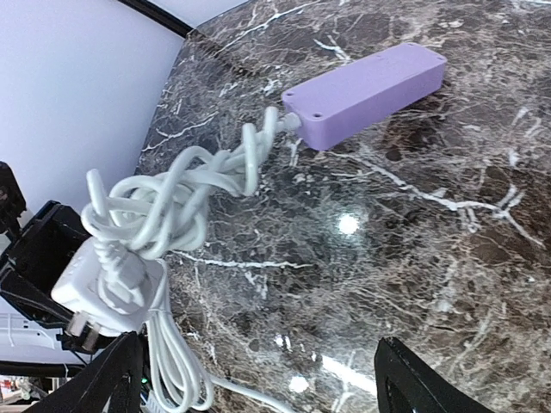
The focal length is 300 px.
Facing the lens head-on, would the plug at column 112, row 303 be off to your right or left?
=> Right
In an image editor, if I drag the gripper horizontally until it overlaps the plug, which direction, right or left, do I drag?
=> Left
